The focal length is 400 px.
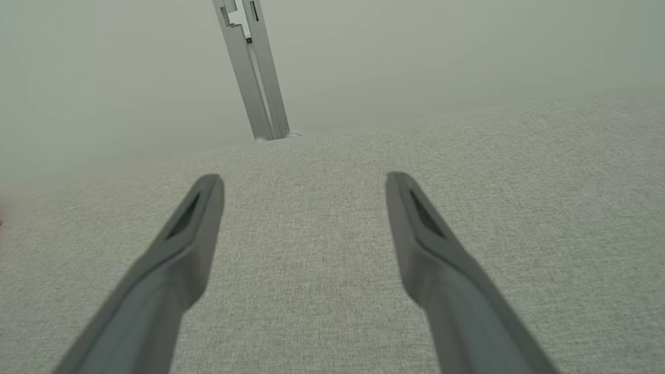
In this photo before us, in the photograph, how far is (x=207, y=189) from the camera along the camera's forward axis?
100 mm

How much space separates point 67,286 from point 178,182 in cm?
15.5

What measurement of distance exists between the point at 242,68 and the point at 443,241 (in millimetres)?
710

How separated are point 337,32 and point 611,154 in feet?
1.554

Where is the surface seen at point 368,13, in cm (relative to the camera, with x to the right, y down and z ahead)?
(6.3, -29.4, 67.5)

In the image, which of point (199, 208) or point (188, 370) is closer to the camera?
point (199, 208)

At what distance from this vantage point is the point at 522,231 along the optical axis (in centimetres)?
28.8

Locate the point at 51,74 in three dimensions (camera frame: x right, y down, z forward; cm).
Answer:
(-56.2, -22.4, 73.8)

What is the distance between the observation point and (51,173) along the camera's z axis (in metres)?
0.860

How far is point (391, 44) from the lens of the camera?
0.702 m

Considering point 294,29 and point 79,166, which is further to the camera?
point 79,166

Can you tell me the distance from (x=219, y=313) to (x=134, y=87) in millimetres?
644

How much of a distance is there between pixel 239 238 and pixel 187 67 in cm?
52.7

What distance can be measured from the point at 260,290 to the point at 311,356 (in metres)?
0.061

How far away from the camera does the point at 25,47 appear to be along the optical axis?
2.328 feet

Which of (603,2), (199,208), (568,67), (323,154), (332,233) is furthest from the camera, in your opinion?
(568,67)

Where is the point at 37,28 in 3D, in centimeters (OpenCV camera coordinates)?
(-56.2, -30.2, 69.1)

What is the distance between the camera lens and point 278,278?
11.09 inches

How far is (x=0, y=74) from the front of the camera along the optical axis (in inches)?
29.08

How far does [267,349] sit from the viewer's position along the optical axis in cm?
24.0

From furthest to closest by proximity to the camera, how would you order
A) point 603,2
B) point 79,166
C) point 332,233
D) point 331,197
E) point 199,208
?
point 79,166 → point 603,2 → point 331,197 → point 332,233 → point 199,208

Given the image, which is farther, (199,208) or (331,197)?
(331,197)

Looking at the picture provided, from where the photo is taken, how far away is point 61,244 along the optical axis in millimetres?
359
